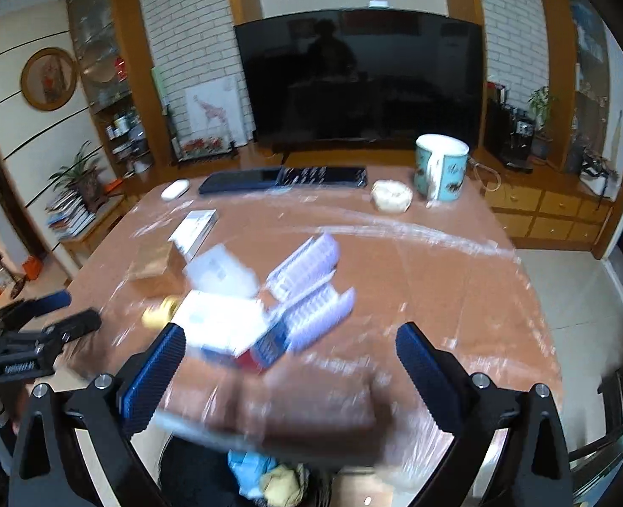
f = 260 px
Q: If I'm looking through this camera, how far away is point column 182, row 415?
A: 18 cm
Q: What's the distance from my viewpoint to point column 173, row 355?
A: 9 cm
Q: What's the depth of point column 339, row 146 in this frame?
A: 137 cm
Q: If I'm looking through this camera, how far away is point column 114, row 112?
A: 140 cm
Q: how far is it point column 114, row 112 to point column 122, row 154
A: 38 cm
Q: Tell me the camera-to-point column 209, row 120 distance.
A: 153 cm
